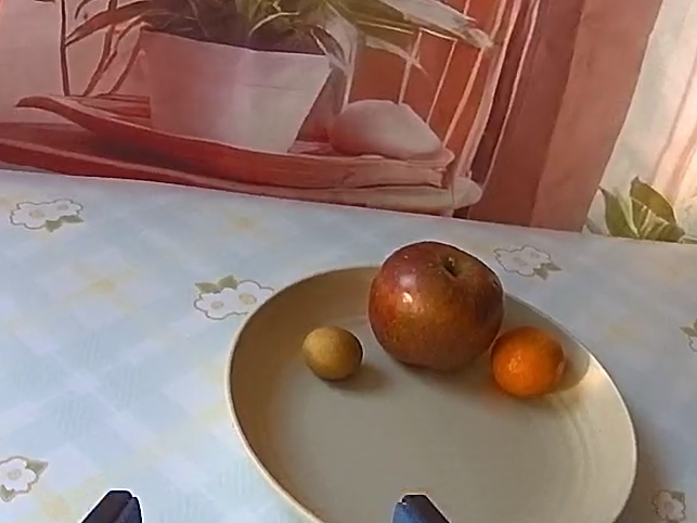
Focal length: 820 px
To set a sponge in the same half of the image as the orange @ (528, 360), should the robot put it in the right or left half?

right

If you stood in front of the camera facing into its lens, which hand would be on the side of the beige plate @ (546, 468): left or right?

left

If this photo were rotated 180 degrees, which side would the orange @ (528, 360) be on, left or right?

left

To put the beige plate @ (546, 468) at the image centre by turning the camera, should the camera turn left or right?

right

